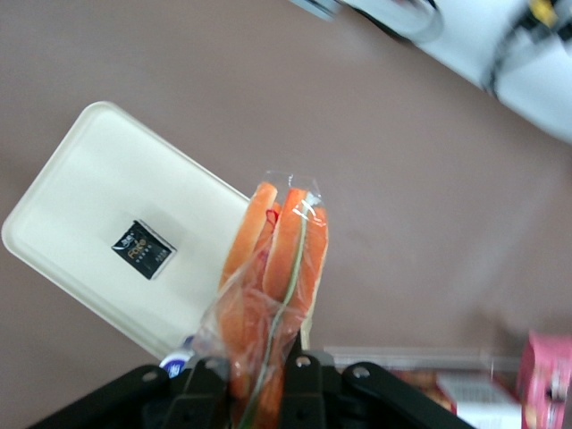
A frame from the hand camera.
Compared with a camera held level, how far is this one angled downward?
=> 88 deg.
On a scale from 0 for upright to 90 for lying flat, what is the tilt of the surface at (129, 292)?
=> 89 deg.
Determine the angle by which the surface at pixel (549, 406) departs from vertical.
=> 87 deg.
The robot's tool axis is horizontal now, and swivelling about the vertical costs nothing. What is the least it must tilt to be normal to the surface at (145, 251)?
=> 88 deg.
